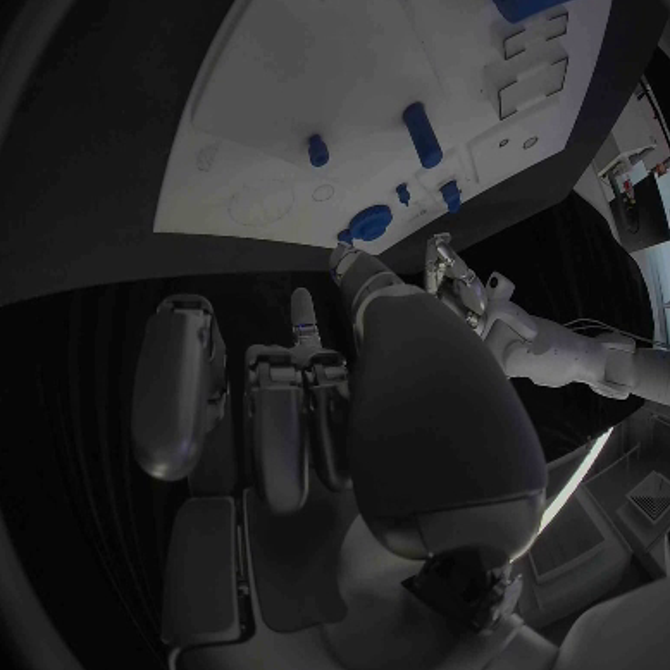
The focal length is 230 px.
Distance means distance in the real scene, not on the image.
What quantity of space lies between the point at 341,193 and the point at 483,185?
0.23m

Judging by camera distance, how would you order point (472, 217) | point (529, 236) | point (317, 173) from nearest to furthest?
point (317, 173) < point (472, 217) < point (529, 236)

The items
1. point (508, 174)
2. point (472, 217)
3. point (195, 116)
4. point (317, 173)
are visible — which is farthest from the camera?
point (472, 217)

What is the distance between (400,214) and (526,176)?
0.825ft

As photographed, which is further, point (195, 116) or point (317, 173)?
point (317, 173)

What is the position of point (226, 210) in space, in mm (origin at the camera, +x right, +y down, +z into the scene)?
(-103, -91, 192)

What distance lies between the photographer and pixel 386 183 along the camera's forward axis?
9.24 inches

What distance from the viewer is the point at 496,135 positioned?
16.9 centimetres

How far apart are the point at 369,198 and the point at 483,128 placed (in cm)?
14.6

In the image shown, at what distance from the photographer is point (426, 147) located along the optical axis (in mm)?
124

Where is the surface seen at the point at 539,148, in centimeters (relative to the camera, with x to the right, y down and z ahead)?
(27.7, -20.7, 19.4)

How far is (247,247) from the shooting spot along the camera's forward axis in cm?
27.0

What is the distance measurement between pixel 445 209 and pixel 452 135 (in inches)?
7.35

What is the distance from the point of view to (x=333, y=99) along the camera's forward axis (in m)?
0.11

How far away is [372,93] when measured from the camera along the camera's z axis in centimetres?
11.1

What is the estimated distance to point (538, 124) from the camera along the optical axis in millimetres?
148

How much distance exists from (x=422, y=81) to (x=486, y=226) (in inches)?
22.07

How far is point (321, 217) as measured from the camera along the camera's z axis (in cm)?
26.4

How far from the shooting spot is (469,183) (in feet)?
0.87

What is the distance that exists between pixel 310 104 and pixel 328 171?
62mm

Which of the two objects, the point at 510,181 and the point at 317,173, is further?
the point at 510,181

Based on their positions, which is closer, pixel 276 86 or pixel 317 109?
pixel 276 86

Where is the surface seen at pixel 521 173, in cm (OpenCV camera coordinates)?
(30.5, -21.7, 26.6)
